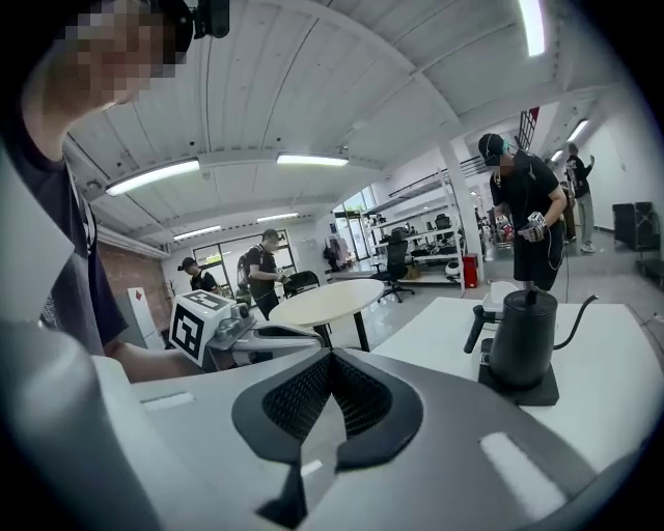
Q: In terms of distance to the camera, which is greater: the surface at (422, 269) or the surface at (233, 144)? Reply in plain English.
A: The surface at (422, 269) is the more distant one.
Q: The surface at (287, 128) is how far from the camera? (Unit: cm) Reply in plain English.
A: I'd say 159 cm.
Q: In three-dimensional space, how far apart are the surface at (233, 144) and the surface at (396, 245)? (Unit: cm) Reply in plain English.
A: Just about 303 cm.
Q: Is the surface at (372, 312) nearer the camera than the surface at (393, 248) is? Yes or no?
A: Yes
